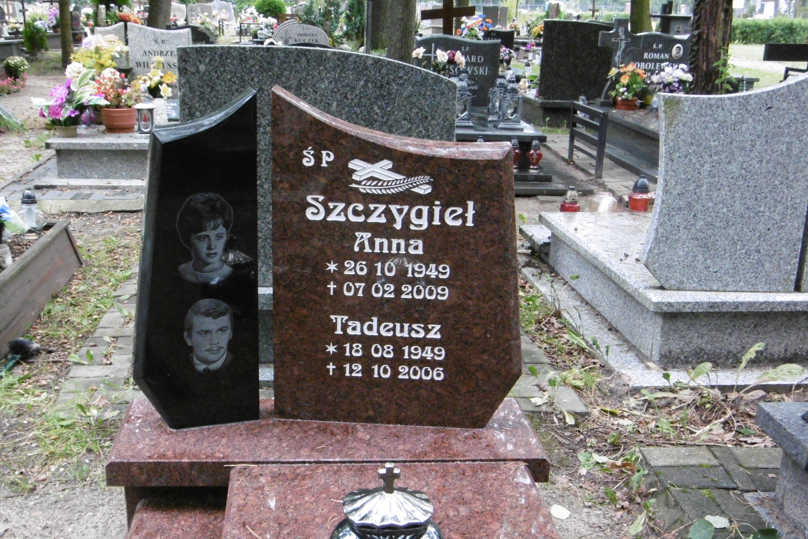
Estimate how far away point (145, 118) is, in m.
6.878
